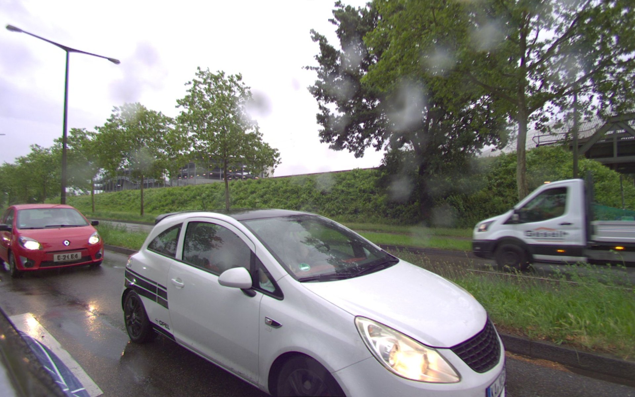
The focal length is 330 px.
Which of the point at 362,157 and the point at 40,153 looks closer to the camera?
the point at 362,157

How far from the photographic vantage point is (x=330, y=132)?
24.6 m

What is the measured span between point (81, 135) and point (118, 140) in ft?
62.2

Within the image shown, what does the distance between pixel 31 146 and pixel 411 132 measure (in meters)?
72.5

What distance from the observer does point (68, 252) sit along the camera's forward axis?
7.04 metres

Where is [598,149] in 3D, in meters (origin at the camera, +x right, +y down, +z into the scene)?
(22.41, -3.65, 25.87)

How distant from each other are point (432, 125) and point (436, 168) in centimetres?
301

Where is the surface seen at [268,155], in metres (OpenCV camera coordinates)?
(-3.22, -2.96, 23.92)

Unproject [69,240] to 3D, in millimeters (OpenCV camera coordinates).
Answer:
(-5248, 910, 7136)

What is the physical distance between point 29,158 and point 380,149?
71.0m

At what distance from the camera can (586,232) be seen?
7001mm

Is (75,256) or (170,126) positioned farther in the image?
(170,126)

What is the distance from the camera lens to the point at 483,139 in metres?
19.5

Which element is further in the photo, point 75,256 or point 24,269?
point 75,256

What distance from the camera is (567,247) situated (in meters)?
7.42

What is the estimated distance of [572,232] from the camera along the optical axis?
282 inches

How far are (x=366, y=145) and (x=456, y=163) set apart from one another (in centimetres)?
653

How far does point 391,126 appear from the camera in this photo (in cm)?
1976

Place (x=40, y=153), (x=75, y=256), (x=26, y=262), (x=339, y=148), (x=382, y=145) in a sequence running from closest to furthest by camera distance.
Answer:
(x=26, y=262) < (x=75, y=256) < (x=382, y=145) < (x=339, y=148) < (x=40, y=153)

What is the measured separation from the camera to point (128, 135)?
31.1 m

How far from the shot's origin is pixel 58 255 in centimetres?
692

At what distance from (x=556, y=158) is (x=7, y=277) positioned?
31.0 m

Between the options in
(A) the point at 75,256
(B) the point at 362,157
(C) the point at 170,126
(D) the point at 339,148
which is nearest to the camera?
(A) the point at 75,256
